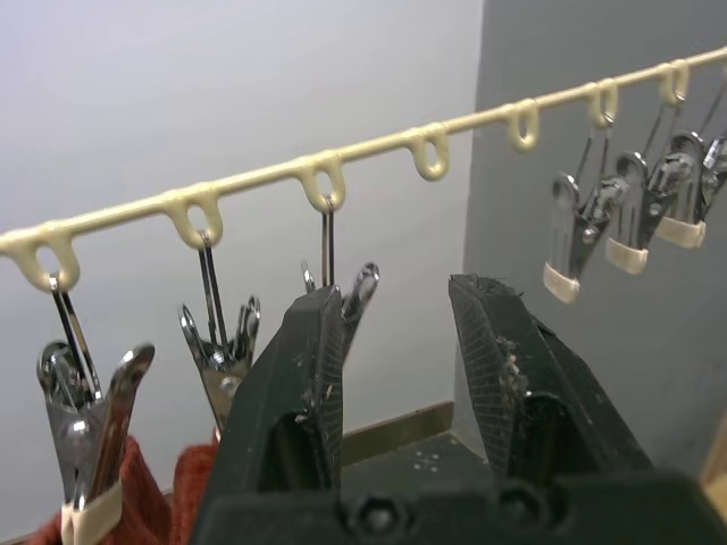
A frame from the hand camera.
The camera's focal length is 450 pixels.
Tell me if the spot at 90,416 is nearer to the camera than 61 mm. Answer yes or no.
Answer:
No
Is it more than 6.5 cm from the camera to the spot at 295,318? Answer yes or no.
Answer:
Yes
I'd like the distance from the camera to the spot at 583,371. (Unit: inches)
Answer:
2.7 in
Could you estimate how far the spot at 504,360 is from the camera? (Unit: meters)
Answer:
0.071 m
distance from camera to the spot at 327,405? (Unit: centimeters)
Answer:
7.0 cm
